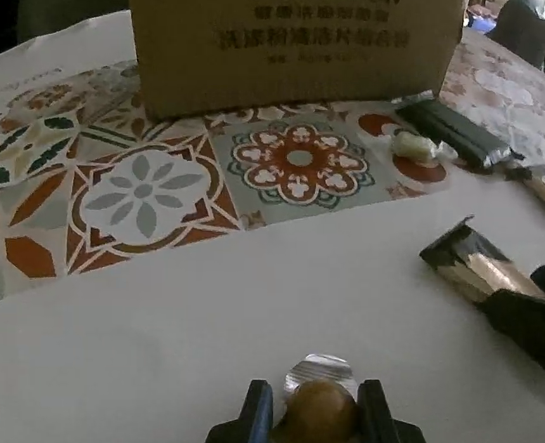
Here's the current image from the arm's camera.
- greater camera distance (the surface at <219, 103>, the surface at <195, 363>): surface at <219, 103>
- the surface at <478, 168> depth value (inches): 9
- dist the surface at <478, 168> to the surface at <123, 158> (inches): 9
- lens-to-surface at <123, 158> distance (inches): 9
- the surface at <139, 181> depth estimate (inches): 8
- the surface at <296, 298> distance from lens (inches): 6
